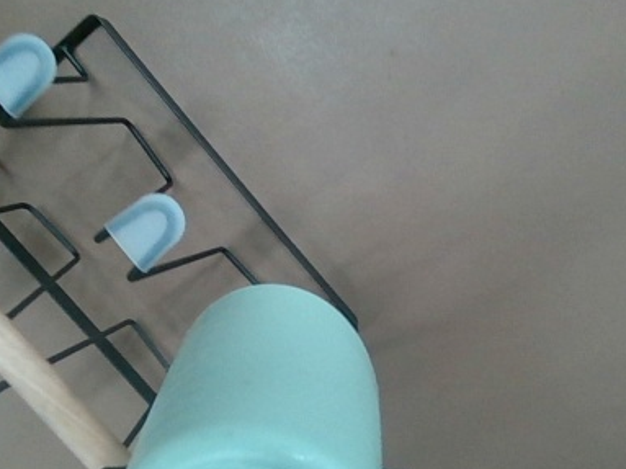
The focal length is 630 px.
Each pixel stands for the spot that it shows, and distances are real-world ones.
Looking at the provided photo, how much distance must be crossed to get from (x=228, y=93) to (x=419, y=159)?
11.1 centimetres

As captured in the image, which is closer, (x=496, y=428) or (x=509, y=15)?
(x=509, y=15)

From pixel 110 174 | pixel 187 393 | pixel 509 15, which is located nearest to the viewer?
pixel 187 393

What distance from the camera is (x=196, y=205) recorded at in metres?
0.365

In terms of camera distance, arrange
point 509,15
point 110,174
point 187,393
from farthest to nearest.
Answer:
1. point 110,174
2. point 509,15
3. point 187,393

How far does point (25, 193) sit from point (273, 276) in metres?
0.154

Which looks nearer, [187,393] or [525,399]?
[187,393]

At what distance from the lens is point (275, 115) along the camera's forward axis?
1.154 ft

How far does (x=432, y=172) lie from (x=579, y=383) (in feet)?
0.502

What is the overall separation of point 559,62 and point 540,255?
104mm

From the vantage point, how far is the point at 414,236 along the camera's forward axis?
0.359 metres

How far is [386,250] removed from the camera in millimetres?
362

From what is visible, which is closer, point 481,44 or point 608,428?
point 481,44

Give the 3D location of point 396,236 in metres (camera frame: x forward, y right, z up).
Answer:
(0.360, 0.047, -0.001)

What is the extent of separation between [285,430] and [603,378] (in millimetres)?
305

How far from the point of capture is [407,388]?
377mm

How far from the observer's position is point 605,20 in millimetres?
332

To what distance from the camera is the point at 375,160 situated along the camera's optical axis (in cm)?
35.3

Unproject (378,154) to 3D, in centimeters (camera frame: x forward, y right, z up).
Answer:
(35.2, 3.6, 4.4)

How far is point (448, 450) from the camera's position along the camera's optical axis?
383 millimetres

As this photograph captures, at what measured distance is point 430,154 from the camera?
350 mm

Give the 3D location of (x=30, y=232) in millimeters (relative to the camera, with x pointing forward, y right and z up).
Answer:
(373, -168, 1)

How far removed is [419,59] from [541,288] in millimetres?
145
